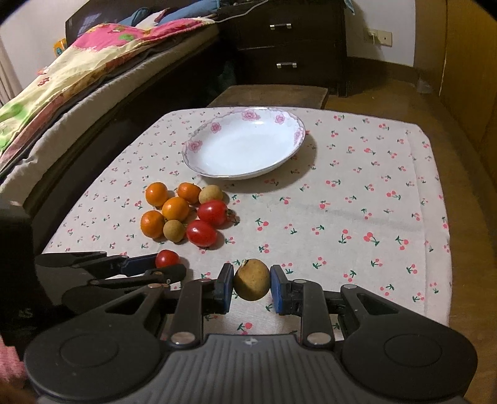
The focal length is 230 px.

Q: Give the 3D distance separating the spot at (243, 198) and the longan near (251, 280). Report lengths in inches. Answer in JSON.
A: {"result_in": 7.2}
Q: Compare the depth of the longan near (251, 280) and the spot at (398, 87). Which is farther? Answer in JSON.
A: {"result": "spot at (398, 87)"}
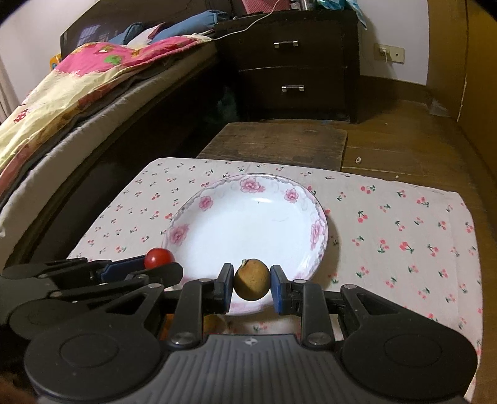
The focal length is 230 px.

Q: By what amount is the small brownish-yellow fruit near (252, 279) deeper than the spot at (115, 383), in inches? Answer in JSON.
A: {"result_in": 3.7}
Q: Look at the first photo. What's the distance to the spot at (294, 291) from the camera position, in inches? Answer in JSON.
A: {"result_in": 4.0}
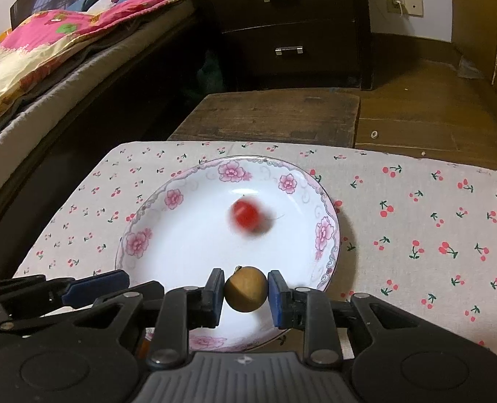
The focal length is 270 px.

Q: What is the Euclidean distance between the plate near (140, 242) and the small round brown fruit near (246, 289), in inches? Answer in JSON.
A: {"result_in": 6.0}
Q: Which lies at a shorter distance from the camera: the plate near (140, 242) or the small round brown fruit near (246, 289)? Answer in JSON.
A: {"result": "small round brown fruit"}
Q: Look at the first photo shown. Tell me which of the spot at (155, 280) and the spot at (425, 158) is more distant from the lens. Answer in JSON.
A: {"result": "spot at (425, 158)"}
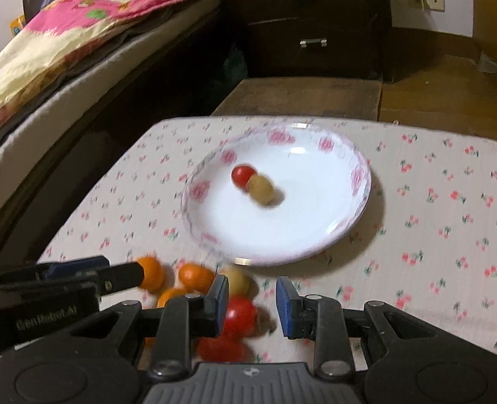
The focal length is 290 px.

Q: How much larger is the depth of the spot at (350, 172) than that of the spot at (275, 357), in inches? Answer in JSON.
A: {"result_in": 3.1}
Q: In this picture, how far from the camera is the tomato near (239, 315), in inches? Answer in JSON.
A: {"result_in": 8.0}
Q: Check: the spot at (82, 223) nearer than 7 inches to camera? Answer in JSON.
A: {"result": false}
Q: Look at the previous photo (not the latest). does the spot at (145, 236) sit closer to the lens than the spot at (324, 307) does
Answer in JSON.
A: {"result": false}
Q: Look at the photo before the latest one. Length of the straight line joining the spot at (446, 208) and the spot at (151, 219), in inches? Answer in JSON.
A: {"result_in": 11.1}
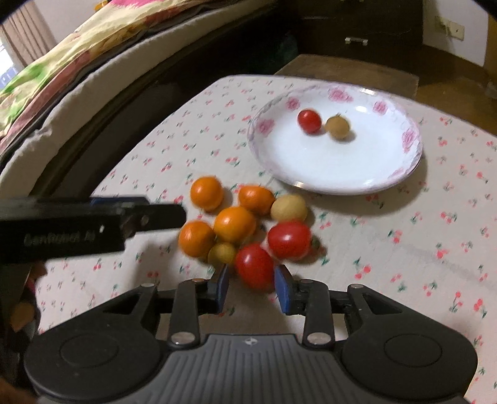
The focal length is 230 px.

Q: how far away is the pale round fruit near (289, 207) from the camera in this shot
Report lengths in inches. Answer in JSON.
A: {"result_in": 7.5}
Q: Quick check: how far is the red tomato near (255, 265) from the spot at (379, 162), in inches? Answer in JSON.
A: {"result_in": 6.6}
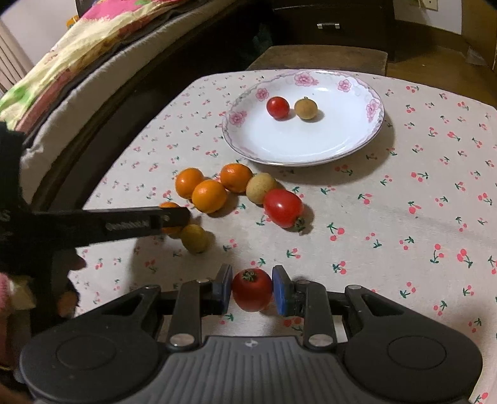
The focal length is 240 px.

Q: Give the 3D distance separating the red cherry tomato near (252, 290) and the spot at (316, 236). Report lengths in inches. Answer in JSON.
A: {"result_in": 3.7}
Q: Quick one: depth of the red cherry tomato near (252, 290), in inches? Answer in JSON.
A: {"result_in": 4.9}
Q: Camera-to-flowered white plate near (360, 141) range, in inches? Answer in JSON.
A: {"result_in": 7.8}
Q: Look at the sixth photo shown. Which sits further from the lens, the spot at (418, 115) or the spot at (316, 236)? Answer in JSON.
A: {"result": "spot at (418, 115)"}
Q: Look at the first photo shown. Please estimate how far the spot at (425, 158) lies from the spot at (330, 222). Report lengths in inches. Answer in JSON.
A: {"result_in": 8.1}
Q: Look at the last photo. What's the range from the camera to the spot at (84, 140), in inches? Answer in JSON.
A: {"result_in": 13.8}
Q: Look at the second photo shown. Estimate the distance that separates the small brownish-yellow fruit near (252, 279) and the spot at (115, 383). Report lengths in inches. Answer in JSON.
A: {"result_in": 3.9}
